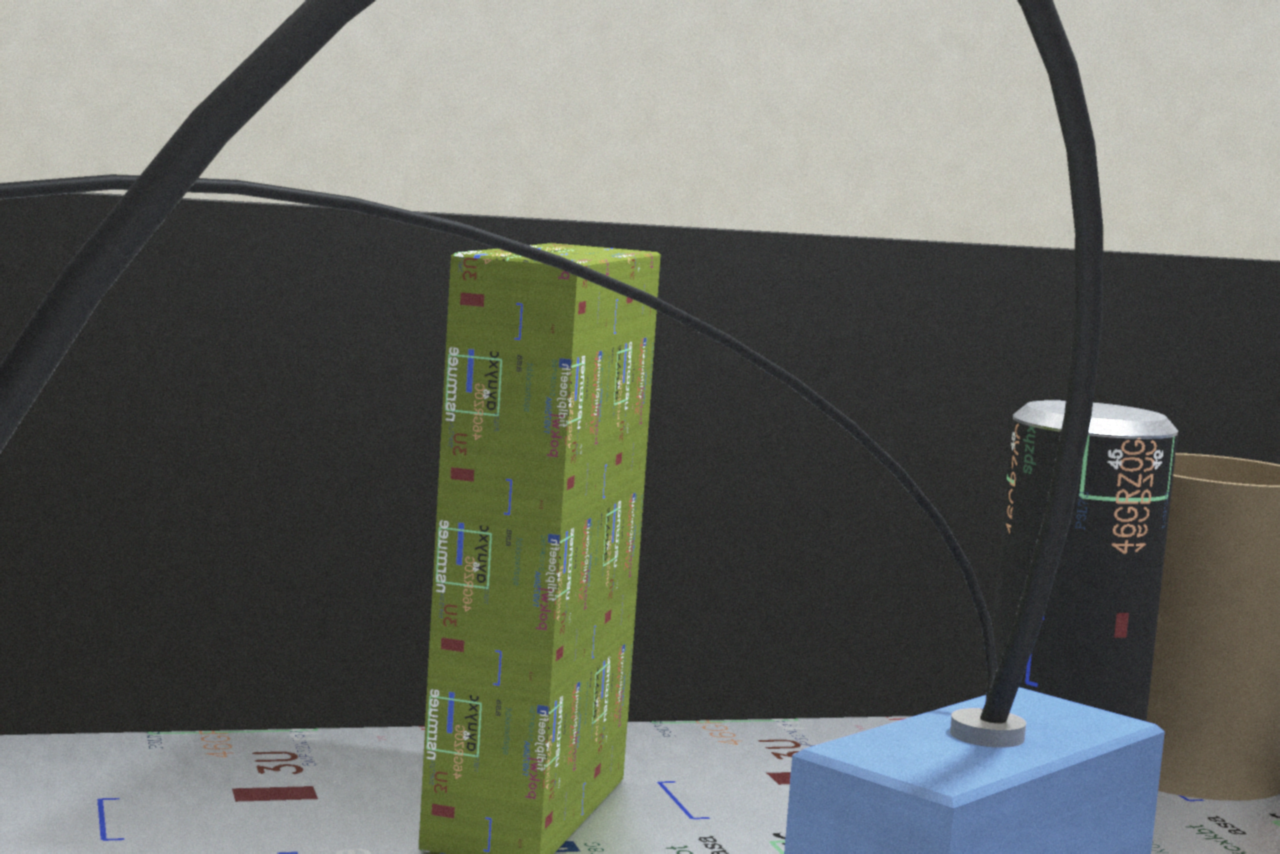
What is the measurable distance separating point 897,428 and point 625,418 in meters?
0.540

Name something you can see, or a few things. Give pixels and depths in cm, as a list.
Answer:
- box (535,547): 56.0 cm

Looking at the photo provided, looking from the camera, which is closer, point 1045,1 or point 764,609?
point 1045,1

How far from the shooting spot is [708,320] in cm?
108.8

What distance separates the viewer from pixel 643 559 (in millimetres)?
1099

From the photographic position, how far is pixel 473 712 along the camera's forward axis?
572mm

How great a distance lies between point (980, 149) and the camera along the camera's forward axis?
3499mm

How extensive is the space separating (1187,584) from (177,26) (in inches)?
91.84

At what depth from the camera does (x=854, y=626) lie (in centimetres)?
114.3

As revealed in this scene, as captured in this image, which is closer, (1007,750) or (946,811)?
(946,811)

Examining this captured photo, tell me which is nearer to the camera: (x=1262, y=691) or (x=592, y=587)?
(x=592, y=587)

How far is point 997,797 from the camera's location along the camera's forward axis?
20.01 inches

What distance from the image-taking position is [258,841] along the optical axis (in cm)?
58.1

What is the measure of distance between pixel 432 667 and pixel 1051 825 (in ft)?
0.590

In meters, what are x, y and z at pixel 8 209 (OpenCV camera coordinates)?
(-0.311, -0.107, 0.973)

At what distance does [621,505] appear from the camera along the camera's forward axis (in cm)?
61.9

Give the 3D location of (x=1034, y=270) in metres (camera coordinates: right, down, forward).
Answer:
(0.228, -0.090, 1.140)

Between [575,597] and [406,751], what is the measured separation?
5.03 inches
